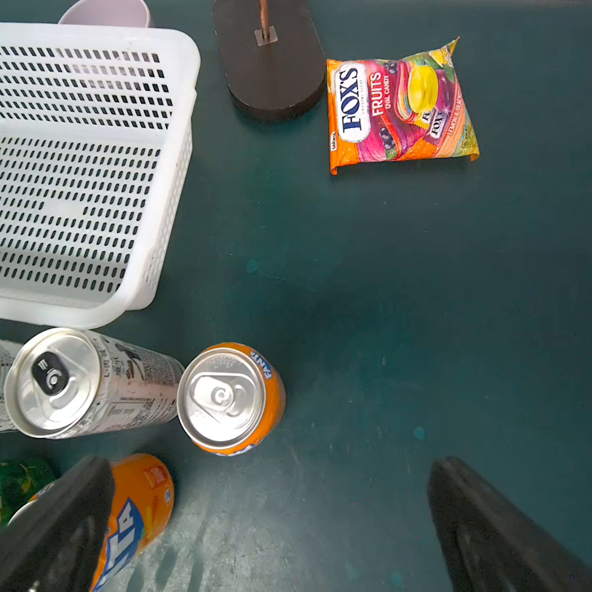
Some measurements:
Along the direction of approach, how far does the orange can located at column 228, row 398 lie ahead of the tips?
94 millimeters ahead.

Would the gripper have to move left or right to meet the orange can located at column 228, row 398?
left

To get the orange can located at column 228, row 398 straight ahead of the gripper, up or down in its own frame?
It's down.

